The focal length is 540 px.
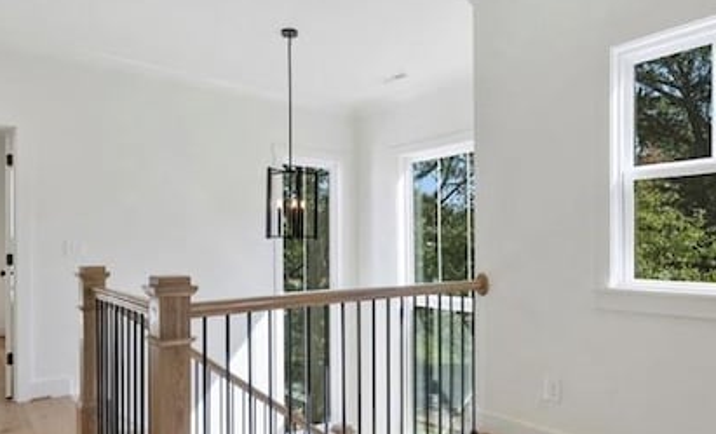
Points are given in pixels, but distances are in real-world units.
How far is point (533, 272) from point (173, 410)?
193 centimetres

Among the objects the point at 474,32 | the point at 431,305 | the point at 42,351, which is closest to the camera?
the point at 474,32

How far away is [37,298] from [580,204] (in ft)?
12.3

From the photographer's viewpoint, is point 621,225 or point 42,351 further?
point 42,351

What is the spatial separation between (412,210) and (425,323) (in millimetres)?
1173

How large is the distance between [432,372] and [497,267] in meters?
2.25

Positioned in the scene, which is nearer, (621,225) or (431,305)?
(621,225)

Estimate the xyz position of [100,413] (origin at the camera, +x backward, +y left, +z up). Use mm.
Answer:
(-2880, 1411, -1080)

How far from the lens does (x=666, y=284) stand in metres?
2.45

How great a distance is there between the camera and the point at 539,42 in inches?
115

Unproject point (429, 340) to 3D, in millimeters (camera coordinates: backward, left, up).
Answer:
(-4844, -650, -1131)

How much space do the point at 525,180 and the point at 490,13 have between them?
1.02 meters

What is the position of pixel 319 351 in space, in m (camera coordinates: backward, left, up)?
(-5.86, 0.42, -1.49)

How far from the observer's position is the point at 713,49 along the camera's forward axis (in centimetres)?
239

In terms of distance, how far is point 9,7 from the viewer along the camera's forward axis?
337 cm

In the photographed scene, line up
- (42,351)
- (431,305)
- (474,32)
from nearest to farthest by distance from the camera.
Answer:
(474,32), (42,351), (431,305)

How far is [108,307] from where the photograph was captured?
8.78 ft

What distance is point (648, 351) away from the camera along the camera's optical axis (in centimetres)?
243

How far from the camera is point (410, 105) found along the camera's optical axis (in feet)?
17.6

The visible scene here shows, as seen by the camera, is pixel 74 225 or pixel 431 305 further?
pixel 431 305

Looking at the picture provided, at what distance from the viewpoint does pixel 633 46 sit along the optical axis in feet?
8.42

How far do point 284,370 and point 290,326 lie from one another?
1.45ft

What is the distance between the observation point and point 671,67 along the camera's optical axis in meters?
2.53
